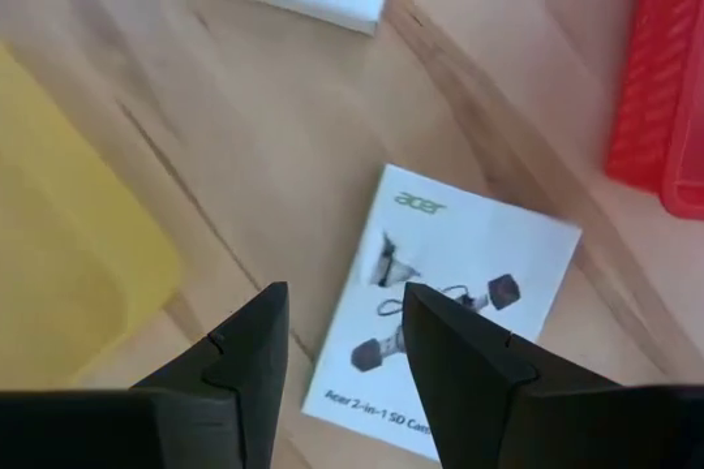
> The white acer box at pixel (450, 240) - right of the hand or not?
yes
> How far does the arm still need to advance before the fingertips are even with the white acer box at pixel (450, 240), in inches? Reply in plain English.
The gripper's remaining advance to be level with the white acer box at pixel (450, 240) is 3 in.
